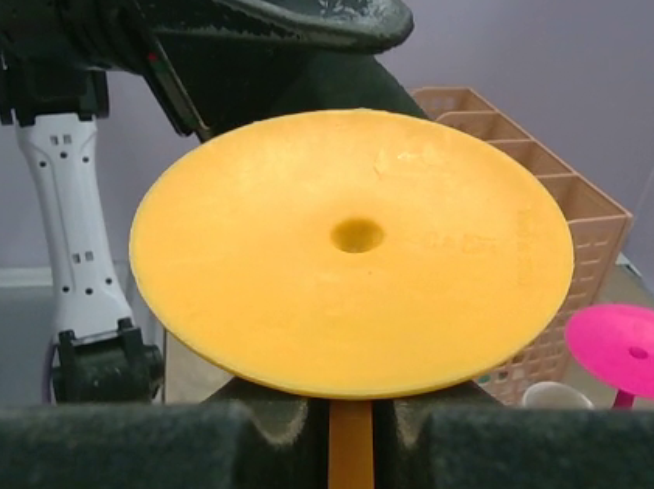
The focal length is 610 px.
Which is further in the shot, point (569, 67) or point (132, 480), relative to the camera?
point (569, 67)

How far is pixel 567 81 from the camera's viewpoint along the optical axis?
817 mm

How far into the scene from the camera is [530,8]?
2.463 ft

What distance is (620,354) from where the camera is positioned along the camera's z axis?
0.302 metres

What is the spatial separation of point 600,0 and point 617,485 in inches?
34.03

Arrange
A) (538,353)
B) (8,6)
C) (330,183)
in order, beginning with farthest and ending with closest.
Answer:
(538,353), (8,6), (330,183)

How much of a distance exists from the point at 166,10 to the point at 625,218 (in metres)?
0.487

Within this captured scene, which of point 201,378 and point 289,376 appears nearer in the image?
point 289,376

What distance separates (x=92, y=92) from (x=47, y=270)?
37.5 centimetres

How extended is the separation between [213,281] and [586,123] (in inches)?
34.70

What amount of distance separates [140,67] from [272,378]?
16.9cm

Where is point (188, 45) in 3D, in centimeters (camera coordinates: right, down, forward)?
(-4.1, -5.8, 18.0)

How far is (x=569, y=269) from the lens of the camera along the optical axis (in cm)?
9.5

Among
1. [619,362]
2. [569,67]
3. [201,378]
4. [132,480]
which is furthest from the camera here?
[569,67]

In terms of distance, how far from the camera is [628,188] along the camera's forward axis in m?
0.943

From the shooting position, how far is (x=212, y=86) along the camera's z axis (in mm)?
192

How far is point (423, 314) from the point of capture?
89 millimetres

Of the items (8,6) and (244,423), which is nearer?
(244,423)

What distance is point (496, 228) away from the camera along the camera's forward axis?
3.98 inches

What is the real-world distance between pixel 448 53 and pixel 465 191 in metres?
0.711

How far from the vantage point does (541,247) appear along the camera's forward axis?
0.098 metres

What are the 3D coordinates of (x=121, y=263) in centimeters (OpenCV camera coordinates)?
(-28.0, 2.5, 84.9)

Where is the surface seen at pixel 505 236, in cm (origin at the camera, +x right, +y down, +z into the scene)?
(3.0, -0.1, 10.0)
